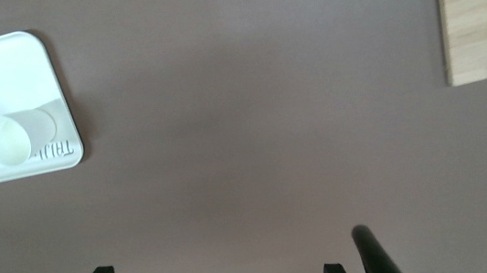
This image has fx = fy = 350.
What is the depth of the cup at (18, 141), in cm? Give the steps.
Actual size ~ 7.2 cm
Edge pixels: (13, 113), (22, 162)
Size in the image = sqrt((22 - 13)**2 + (162 - 113)**2) = 50 px
Depth = focal length * actual size / size in the image = 350 * 7.2 / 50 = 50.4 cm
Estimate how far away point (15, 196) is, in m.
0.616
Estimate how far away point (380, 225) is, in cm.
57.8
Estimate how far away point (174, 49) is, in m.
0.513
